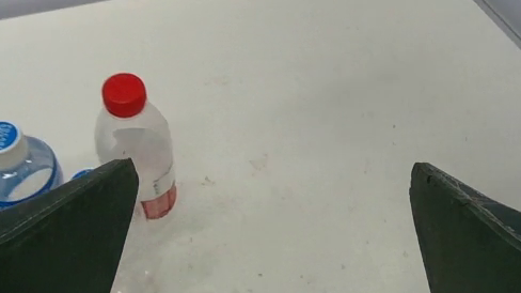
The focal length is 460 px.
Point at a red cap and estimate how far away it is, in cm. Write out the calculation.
Pixel: (122, 89)
Endpoints: (124, 73), (124, 117)
Span in the image = 117 - 73 = 44 px
Physical span ≈ 3.4 cm
Distance from the camera = focal length × physical span / span in the image = 460 × 3.4 / 44 = 35.5 cm
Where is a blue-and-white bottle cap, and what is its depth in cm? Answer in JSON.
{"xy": [2, 148], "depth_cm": 32.1}
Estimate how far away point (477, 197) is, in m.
0.112
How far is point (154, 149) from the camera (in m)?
0.388
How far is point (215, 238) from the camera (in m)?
0.520
